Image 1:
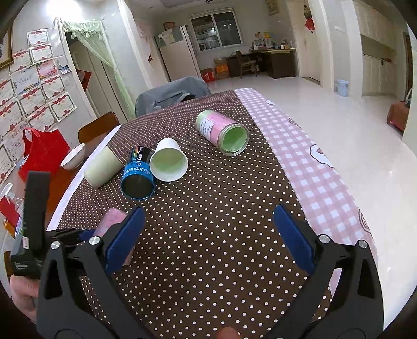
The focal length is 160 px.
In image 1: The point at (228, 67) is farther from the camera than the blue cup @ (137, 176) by 387 cm.
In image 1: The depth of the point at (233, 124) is 30 cm.
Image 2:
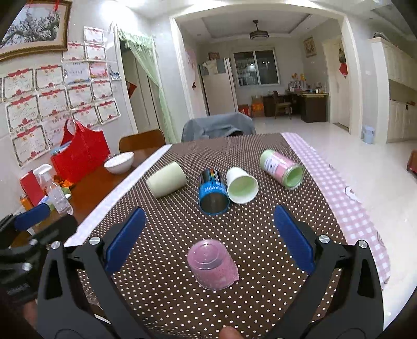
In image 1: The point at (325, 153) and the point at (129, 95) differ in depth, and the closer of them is the point at (325, 153).
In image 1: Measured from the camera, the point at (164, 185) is 32 cm away.
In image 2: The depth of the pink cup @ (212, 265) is 18 cm.
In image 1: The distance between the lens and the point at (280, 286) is 13 cm.
